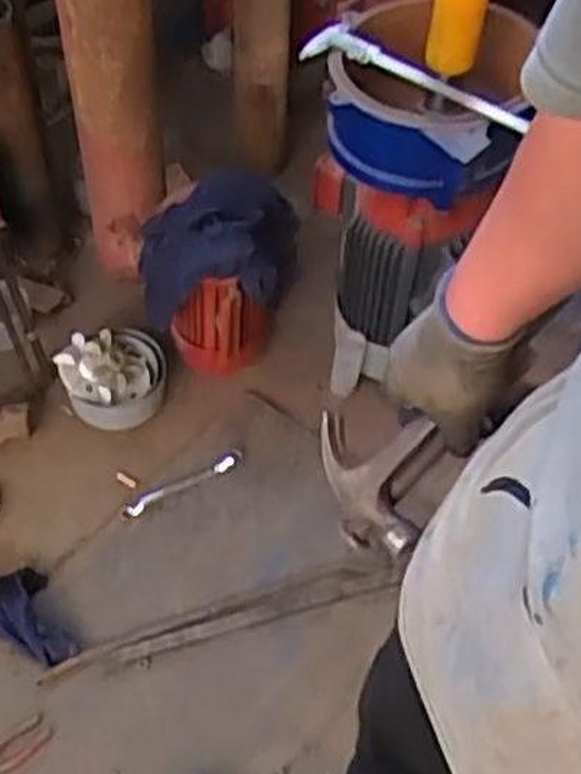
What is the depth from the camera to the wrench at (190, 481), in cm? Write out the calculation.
Edge pixels: (122, 513), (242, 455)
Actual size parallel to the image plane ≈ 23.9 cm
Apparent size = √((242 - 122)² + (513 - 455)²) = 133 px
Focal length ≈ 930 px
Distance = focal length · actual size / apparent size = 930 · 23.9 / 133 = 167.1 cm
